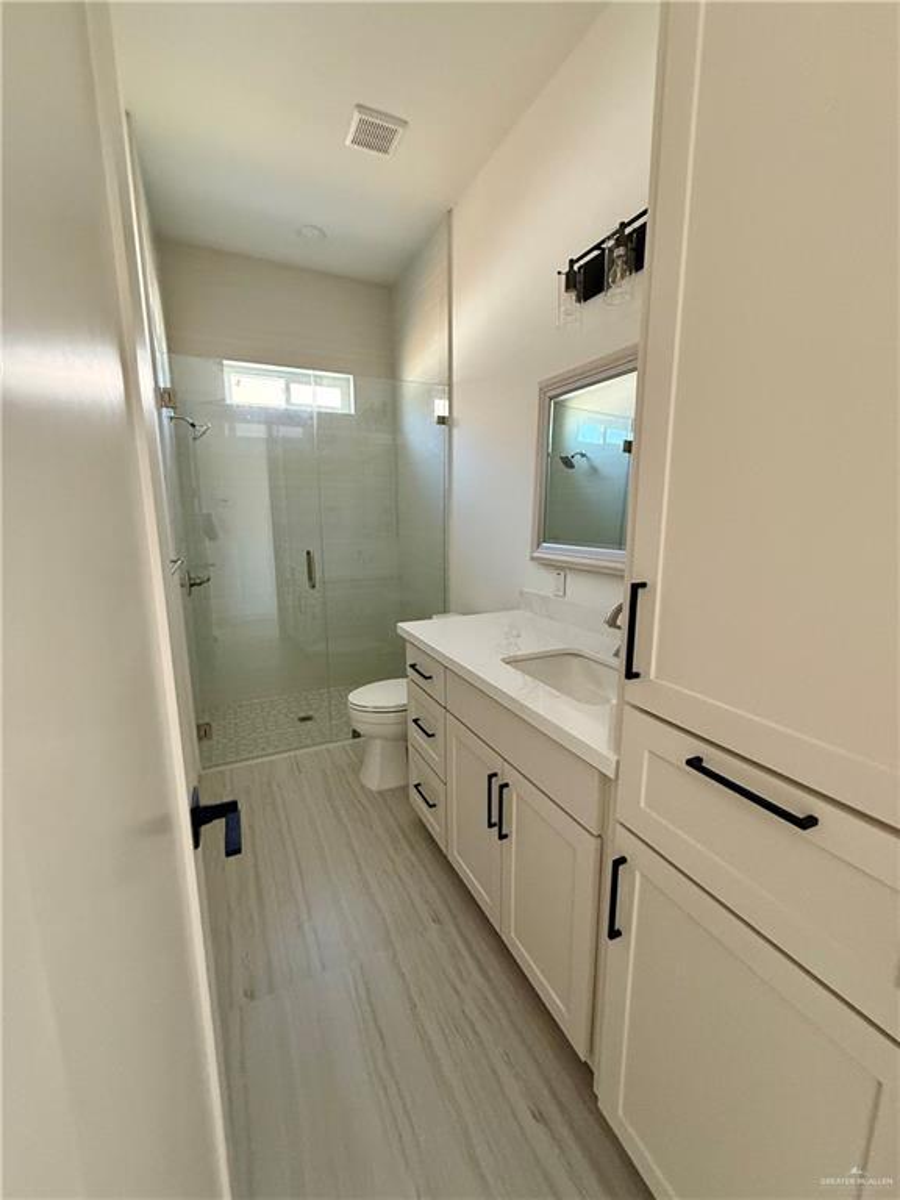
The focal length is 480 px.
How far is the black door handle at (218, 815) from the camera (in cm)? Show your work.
Edge pixels: (195, 789), (240, 855)
Real size ≈ 12.3 cm
Size in the image = √((240 − 195)² + (855 − 789)²) = 80 px
Distance = focal length × real size / size in the image = 480 × 12.3 / 80 = 73.8 cm
